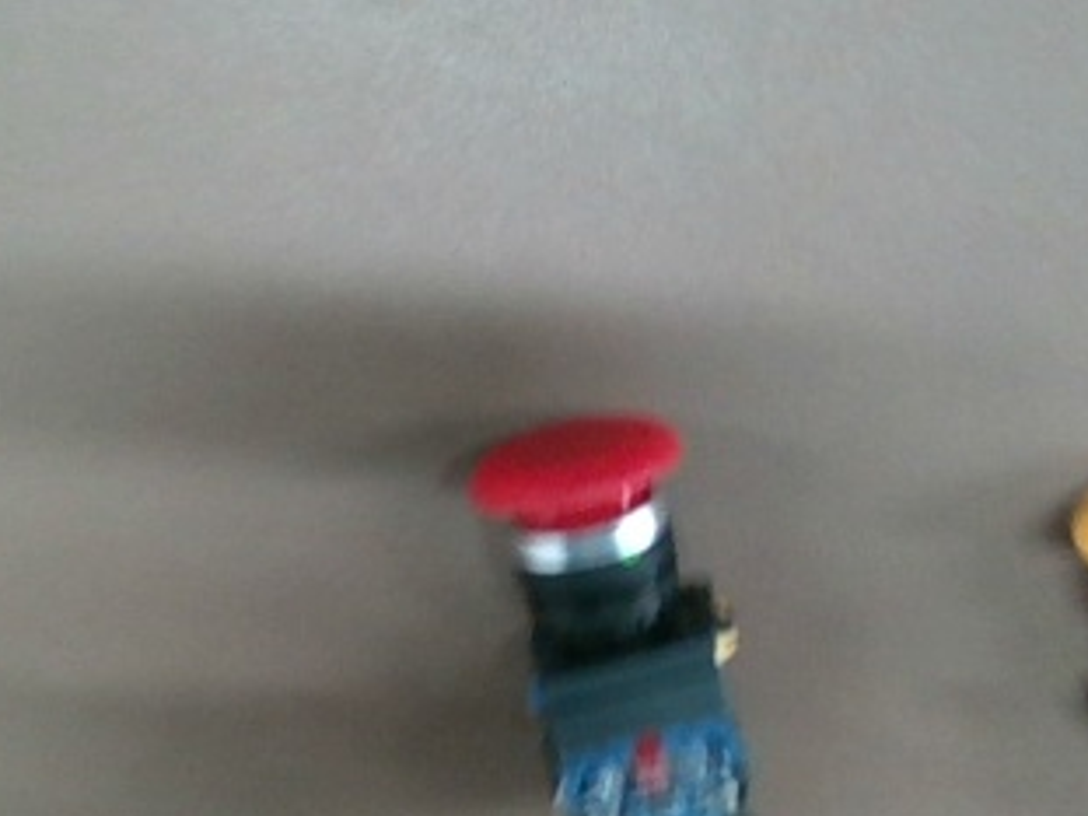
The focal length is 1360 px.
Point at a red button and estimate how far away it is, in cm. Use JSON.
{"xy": [568, 478], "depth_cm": 23.7}
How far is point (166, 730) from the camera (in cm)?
27.2
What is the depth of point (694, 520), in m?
0.26
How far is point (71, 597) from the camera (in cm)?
26.7
